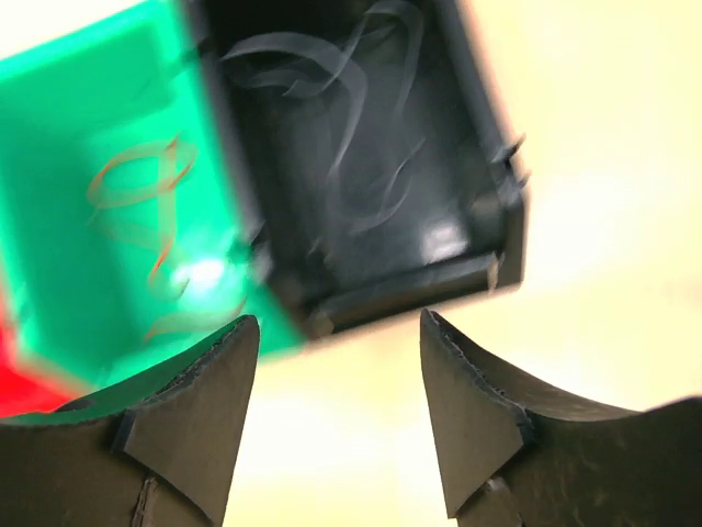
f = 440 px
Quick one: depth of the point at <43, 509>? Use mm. 52mm.
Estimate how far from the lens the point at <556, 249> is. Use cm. 25.3cm.
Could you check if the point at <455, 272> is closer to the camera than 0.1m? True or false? False.
